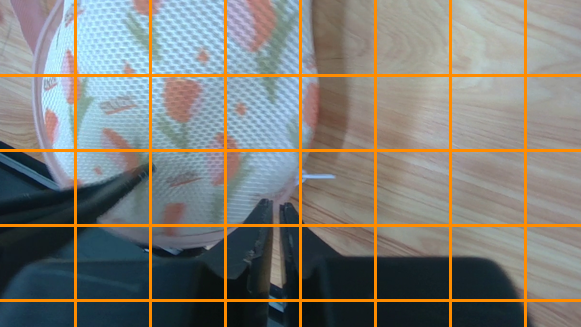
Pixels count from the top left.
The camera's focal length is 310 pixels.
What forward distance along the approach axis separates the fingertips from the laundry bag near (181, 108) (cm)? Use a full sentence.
Depth-wise, along the approach, the laundry bag near (181, 108) lies in front of the fingers by 4.1cm.
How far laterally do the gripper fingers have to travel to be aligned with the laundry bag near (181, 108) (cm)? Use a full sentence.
The arm's lateral step to align the jaws with the laundry bag near (181, 108) is 4.6cm left.
